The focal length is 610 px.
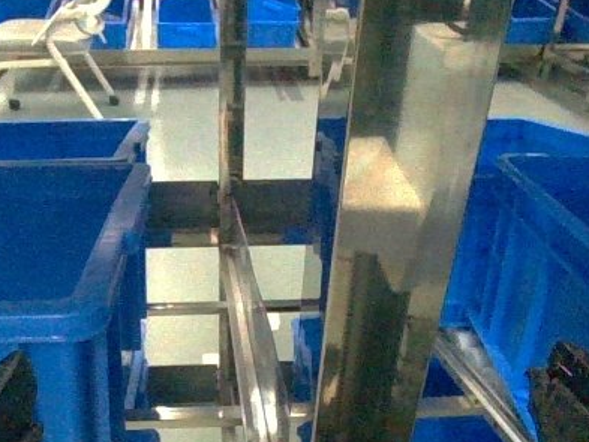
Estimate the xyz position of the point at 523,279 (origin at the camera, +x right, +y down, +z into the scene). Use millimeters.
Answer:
(178, 46, 490)

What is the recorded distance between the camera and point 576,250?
40.9cm

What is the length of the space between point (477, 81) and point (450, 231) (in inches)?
1.71

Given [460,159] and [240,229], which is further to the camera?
[240,229]

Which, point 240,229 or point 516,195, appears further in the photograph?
point 240,229

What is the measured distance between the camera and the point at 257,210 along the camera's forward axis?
1034mm

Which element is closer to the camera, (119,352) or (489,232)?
(119,352)

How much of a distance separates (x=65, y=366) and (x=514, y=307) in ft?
1.19

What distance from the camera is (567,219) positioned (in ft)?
1.40

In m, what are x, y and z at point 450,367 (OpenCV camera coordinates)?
(0.155, 0.148, 0.620)

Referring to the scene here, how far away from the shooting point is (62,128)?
0.90 meters

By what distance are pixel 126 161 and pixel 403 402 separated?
48.1cm

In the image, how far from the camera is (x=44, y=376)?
287 mm

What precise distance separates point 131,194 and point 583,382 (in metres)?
0.43

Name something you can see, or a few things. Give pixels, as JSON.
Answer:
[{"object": "steel post", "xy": [403, 237]}]

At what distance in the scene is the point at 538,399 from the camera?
0.11 meters

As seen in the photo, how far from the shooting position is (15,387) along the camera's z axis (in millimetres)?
86

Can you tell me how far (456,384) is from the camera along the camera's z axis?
2.069 feet
